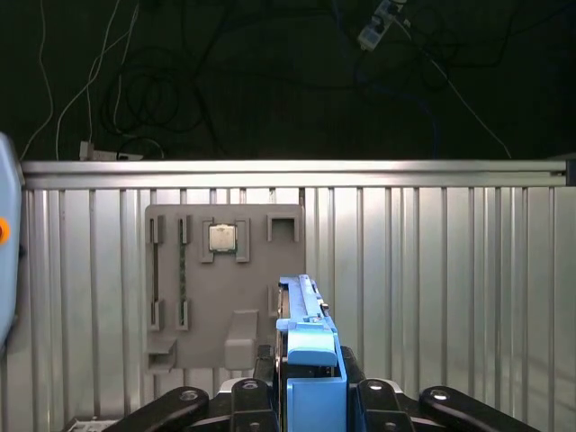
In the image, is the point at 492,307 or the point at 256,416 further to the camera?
the point at 492,307

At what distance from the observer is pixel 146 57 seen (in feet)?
4.197

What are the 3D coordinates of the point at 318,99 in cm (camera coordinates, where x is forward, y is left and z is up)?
(130.3, -11.0, 44.5)

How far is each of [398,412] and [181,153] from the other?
1300 millimetres

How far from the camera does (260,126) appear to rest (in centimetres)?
129.7

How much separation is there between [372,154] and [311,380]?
127.4cm

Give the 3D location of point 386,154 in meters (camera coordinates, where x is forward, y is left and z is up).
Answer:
(1.325, -0.367, 0.248)

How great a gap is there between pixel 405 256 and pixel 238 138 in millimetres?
941

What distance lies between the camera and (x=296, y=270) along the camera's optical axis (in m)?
0.475

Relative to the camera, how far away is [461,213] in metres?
0.495

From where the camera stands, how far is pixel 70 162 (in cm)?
46.6

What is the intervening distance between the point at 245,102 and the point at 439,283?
1.019 meters

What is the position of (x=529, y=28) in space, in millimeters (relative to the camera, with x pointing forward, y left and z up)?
(1335, -916, 730)

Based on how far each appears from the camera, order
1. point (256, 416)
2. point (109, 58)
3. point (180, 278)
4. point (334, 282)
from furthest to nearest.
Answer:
point (109, 58) > point (334, 282) > point (180, 278) > point (256, 416)

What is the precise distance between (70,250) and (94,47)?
1.131 metres

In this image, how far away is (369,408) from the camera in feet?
0.327

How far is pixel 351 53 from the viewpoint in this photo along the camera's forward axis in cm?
130.2

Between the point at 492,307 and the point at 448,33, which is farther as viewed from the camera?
the point at 448,33

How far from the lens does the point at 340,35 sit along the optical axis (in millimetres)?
1296

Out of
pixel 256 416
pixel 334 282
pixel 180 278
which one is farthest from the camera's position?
pixel 334 282

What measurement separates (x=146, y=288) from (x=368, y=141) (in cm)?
105.6

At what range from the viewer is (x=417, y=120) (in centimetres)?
132.6
